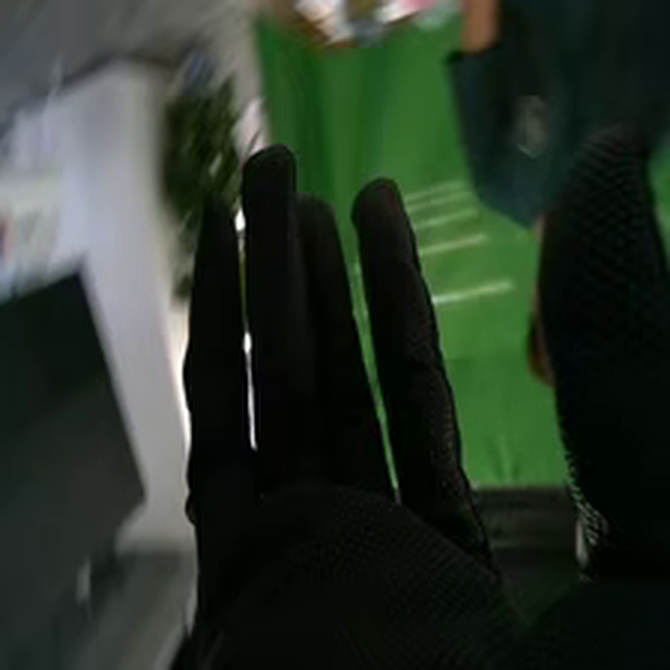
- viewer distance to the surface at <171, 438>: 302.6 centimetres
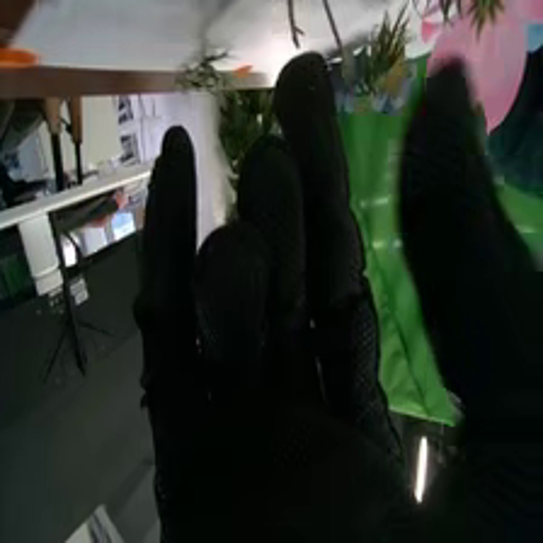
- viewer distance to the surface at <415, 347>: 142.3 centimetres
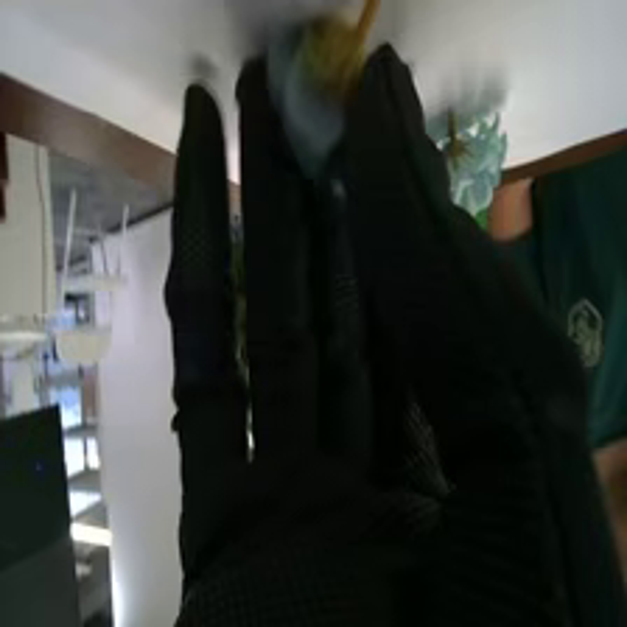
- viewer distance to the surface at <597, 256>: 54.3 centimetres
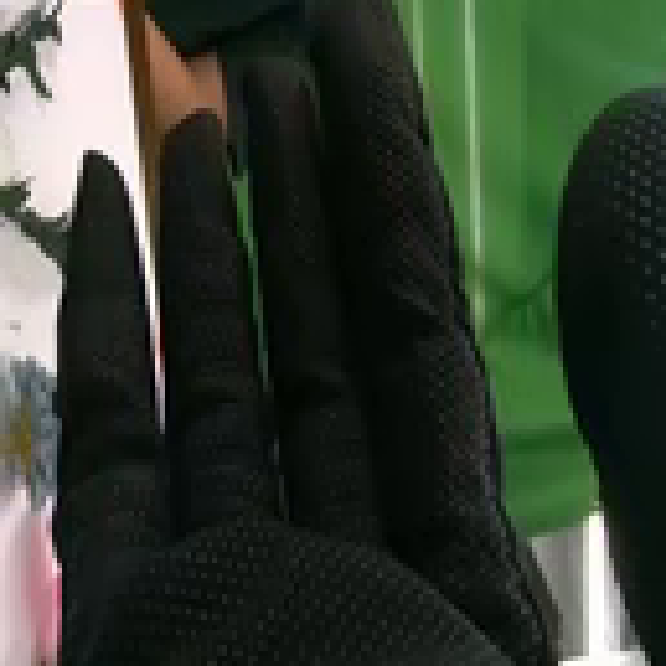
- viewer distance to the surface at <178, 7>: 81.8 centimetres
